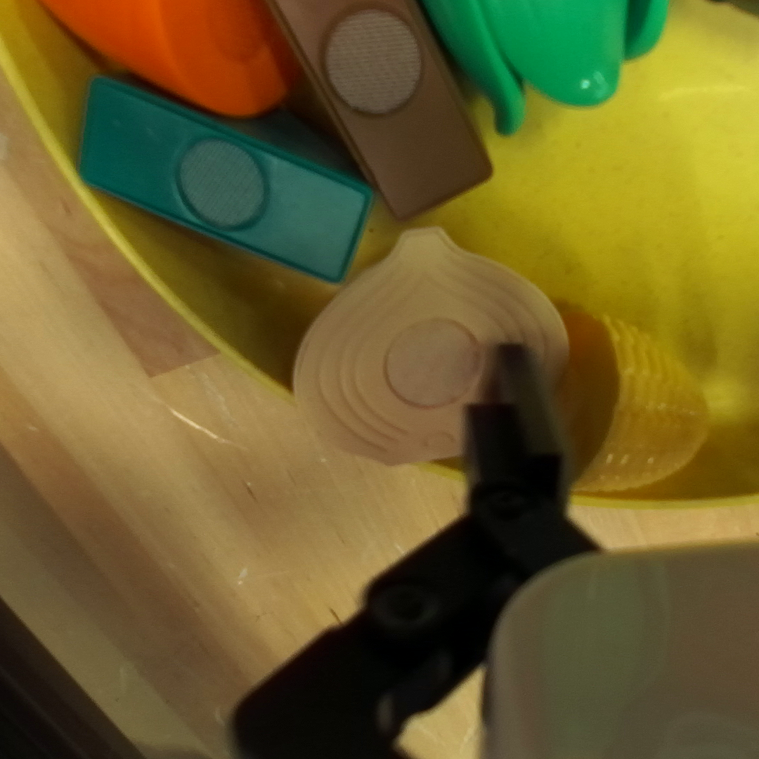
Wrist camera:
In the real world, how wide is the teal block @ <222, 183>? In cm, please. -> 2.1
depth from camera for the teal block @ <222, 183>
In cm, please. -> 13.1
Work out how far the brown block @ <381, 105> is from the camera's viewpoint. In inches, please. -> 4.8
